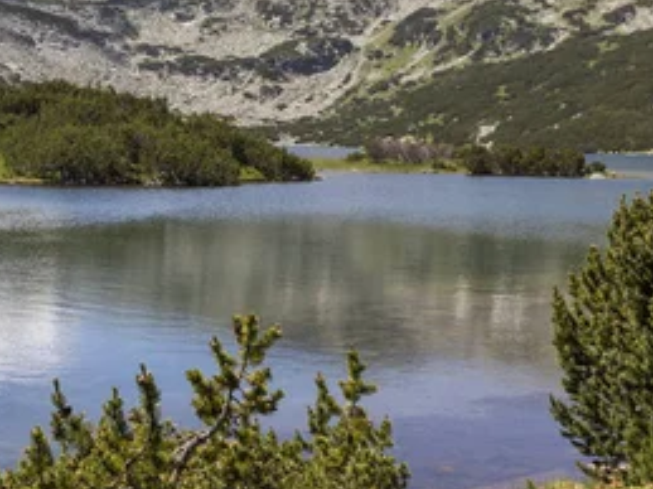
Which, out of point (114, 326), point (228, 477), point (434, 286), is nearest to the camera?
point (228, 477)

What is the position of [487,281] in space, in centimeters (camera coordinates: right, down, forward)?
(1055, 232, 6199)

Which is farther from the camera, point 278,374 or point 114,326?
point 114,326

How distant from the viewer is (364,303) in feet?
175

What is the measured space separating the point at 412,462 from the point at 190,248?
5034cm

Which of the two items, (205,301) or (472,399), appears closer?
(472,399)

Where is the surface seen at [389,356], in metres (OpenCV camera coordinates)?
(2.65, 4.81, 40.60)

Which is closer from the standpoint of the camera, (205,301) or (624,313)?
(624,313)

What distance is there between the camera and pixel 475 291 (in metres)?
58.1

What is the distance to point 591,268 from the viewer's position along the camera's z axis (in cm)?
2520

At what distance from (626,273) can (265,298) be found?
33.1 meters

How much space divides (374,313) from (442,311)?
3943mm

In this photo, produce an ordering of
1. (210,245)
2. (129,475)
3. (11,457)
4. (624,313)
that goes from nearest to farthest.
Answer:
1. (129,475)
2. (624,313)
3. (11,457)
4. (210,245)

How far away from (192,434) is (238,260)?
58.2 metres

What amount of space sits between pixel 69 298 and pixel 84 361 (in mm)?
14970

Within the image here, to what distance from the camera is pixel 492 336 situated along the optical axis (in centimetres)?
4569

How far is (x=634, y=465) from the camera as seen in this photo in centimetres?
1985

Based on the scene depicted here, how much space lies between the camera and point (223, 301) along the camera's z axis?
53.2 metres

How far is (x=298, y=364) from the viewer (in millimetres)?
39000

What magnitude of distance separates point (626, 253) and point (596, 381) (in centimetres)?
327

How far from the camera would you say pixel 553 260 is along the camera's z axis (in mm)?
72043

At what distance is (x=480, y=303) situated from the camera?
54.0m

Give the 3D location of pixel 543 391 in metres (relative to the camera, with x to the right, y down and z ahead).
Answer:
(8.22, 5.58, 36.50)
